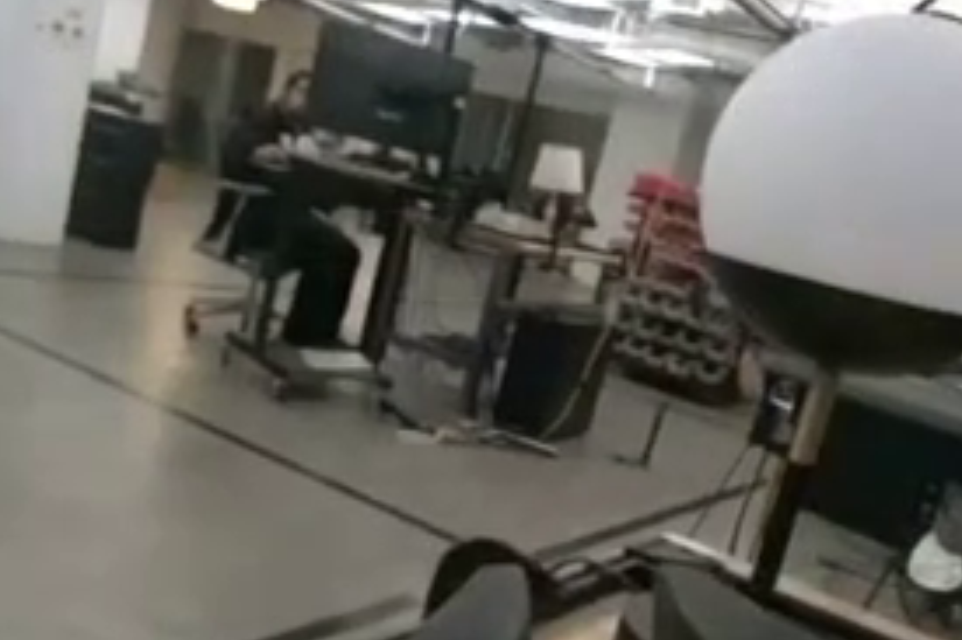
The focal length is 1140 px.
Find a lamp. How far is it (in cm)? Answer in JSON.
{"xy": [890, 176], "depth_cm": 60.5}
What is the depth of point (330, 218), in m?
4.272
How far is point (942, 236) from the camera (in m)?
0.600
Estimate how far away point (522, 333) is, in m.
4.205
